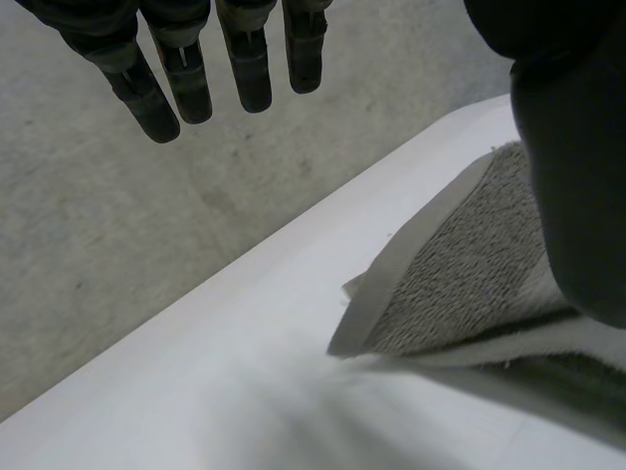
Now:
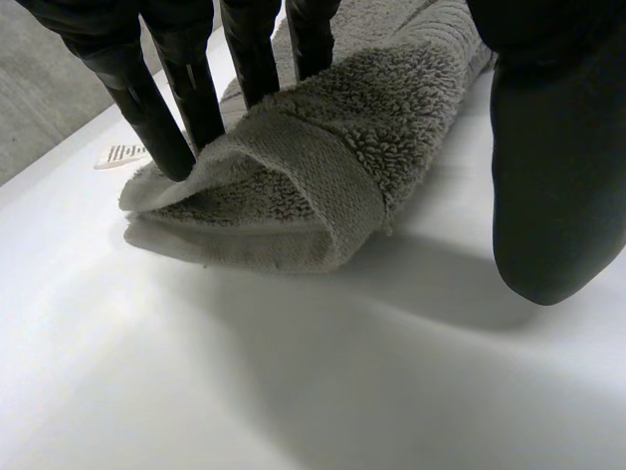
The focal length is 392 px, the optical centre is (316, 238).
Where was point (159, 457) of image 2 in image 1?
out of view
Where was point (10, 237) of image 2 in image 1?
[208, 363]
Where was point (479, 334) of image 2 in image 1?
out of view
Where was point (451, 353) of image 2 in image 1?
out of view
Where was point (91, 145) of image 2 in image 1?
[270, 274]
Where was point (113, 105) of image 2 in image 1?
[279, 232]
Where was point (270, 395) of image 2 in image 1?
out of view
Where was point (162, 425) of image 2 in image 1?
out of view
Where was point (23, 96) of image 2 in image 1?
[212, 223]
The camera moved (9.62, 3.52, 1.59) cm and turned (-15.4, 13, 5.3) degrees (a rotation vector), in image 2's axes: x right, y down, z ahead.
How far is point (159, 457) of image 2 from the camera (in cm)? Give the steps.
In image 1: out of view, so can't triangulate
Depth by eye ≈ 17.0 cm
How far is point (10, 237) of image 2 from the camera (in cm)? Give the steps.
In image 1: (208, 363)
Lens distortion: small
Without the rotation = (208, 363) rotated by (15.4, -13, -5.3) degrees = (121, 273)
Shift in x = 121 − 10 = 111 px
Pixels from centre = 121 − 316 = -195 px
Depth = (focal length × move right − pixels from centre × move ahead) / shift = (392 × 9.62 − (-195) × 1.59) / 111 = (3771.04 − (-310.05)) / 111 = 4081.09 / 111 = 36.8 cm
